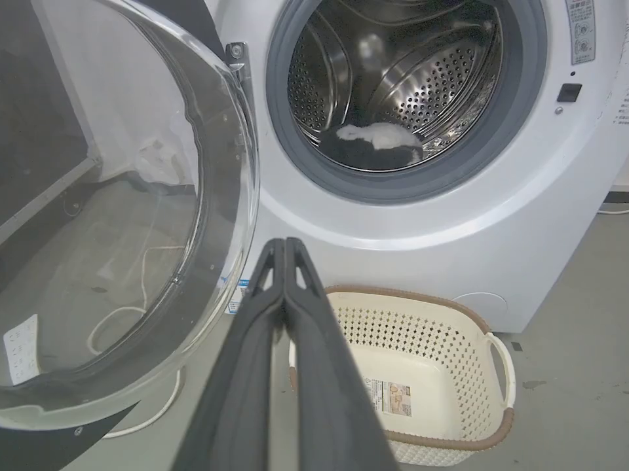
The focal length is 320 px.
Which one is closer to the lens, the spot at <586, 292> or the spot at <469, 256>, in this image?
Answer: The spot at <469, 256>
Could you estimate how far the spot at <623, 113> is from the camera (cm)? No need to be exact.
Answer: 39 cm
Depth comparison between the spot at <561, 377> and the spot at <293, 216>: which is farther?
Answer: The spot at <561, 377>
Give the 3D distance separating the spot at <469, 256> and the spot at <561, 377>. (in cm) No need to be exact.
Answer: 32 cm
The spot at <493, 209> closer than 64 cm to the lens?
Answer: Yes
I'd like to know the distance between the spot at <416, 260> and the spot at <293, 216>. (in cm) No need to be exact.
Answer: 22 cm
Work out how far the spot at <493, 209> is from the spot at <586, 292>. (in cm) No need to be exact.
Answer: 49 cm
